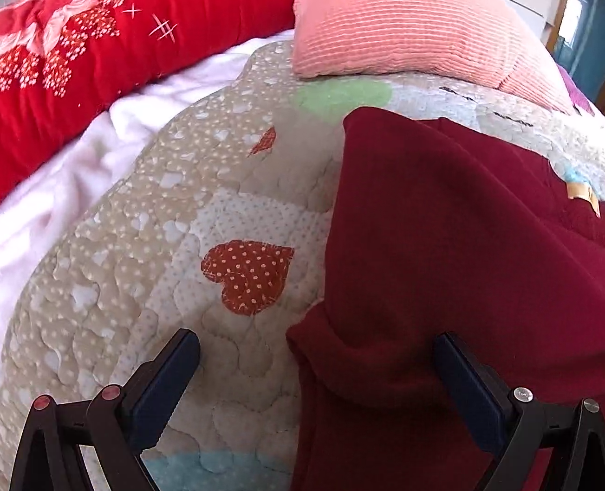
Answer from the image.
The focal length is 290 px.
please estimate depth for the quilt at column 143, row 242
14.2 cm
Can you see the dark red garment?
yes
I'd like to know which is nearer the camera: the point at column 273, row 254 or the point at column 250, row 373.
the point at column 250, row 373
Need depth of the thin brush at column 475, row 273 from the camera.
I can't spot any thin brush.
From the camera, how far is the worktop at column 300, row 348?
No worktop in view, so I can't say.
